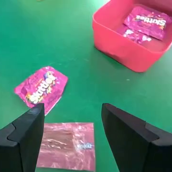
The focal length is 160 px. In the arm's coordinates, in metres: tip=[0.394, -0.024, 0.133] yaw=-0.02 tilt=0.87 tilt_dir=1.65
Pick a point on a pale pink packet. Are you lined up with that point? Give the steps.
Pale pink packet: pixel (68, 138)
Going straight down, the gripper lands at: (81, 143)
Offset right in the image ~ -0.019 m
Offset up in the image ~ 0.006 m
Image right, in the arm's axes = (cos(yaw), sin(yaw)) = (cos(-0.02), sin(-0.02)) = (1.000, -0.020)
Image up, in the arm's axes = (-sin(yaw), cos(yaw)) = (0.020, 1.000)
Move = offset right * image right + offset up * image up = -0.019 * (1.000, -0.020) + 0.006 * (0.020, 1.000) = (-0.019, 0.006) m
Goal = tip + move = (0.394, -0.024) + (-0.019, 0.006) = (0.375, -0.018) m
Distance to move = sqrt((-0.019)**2 + 0.006**2) = 0.01992 m
Lined up (within 0.02 m)? 0.01992 < 0.02, so yes
